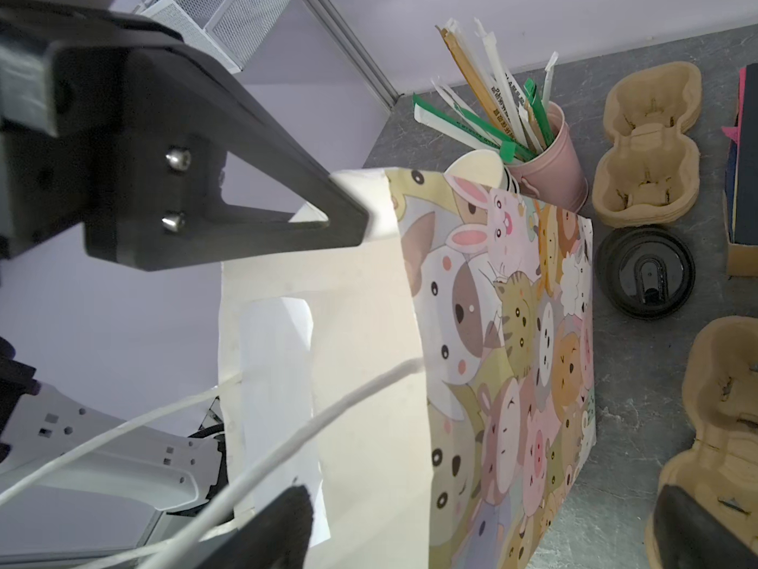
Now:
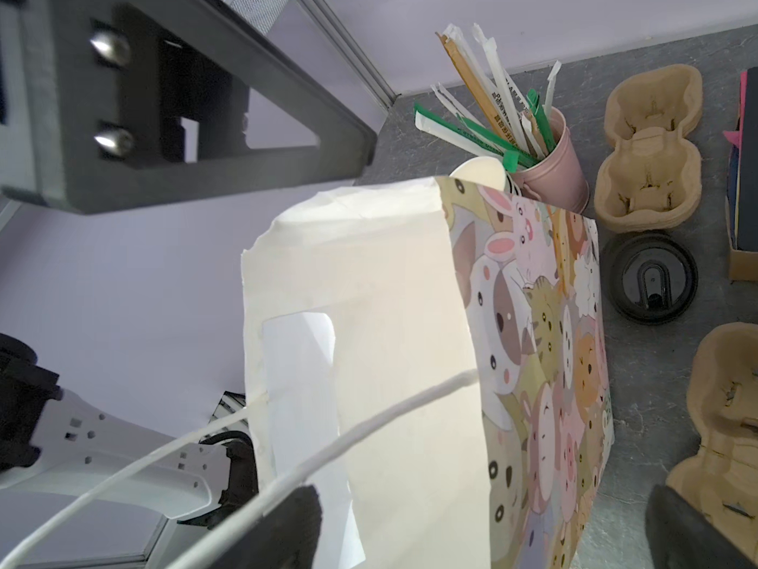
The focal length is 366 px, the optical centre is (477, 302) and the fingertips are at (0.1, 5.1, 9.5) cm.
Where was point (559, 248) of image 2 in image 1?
[544, 244]
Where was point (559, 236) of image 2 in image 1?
[546, 232]
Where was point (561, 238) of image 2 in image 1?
[548, 235]
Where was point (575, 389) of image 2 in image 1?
[552, 386]
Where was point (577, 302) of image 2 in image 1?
[562, 300]
